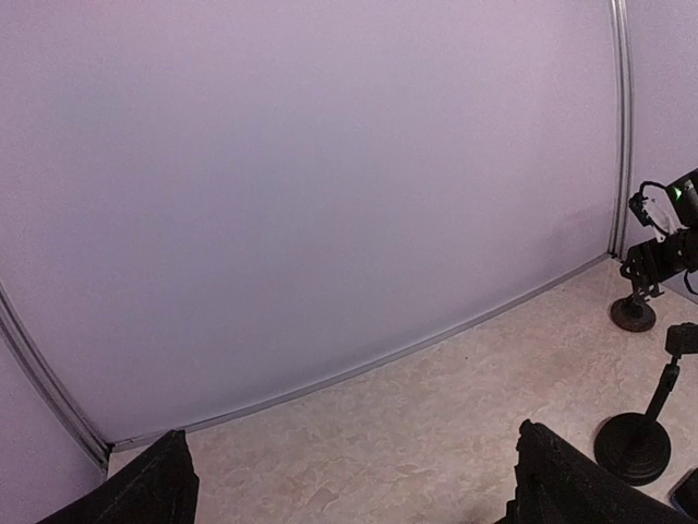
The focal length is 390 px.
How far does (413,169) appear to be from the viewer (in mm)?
549

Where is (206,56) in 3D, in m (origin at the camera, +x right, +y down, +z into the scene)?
(-0.172, -0.248, 0.396)

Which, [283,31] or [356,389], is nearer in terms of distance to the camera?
[283,31]

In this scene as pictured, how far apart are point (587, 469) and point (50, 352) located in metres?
0.65

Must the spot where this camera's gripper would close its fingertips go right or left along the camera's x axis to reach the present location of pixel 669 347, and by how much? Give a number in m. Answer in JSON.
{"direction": "right", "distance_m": 0.294}

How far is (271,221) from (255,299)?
11.9cm

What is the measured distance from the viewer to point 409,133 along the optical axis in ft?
1.72

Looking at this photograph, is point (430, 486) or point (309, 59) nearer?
point (430, 486)

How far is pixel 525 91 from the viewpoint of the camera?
56.2cm

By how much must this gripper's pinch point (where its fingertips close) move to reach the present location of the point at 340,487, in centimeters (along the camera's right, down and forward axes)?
(-1.3, 23.4, 33.9)

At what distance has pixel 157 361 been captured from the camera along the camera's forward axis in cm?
52.3

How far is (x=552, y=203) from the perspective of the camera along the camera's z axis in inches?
26.76

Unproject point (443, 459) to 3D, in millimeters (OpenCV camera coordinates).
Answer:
(120, 253, 444)

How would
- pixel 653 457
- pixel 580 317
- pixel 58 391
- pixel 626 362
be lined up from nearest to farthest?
pixel 653 457 → pixel 58 391 → pixel 626 362 → pixel 580 317

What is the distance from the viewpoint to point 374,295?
60.9 cm

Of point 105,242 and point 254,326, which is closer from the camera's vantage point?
point 105,242

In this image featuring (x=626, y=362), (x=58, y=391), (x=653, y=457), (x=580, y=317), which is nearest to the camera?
(x=653, y=457)

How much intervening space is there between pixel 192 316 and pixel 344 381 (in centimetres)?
26.2

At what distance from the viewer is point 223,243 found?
1.623 feet

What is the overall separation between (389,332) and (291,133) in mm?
366

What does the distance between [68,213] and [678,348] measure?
694 millimetres

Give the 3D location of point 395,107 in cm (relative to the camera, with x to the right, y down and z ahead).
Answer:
(6.3, -21.4, 50.3)

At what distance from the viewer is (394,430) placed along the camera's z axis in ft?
1.65

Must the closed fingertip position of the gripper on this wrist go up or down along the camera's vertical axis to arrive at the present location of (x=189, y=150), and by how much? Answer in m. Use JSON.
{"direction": "up", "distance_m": 0.189}

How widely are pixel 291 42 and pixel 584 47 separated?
0.56 m

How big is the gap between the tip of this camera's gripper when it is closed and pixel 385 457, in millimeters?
425

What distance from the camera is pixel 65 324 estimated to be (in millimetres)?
449
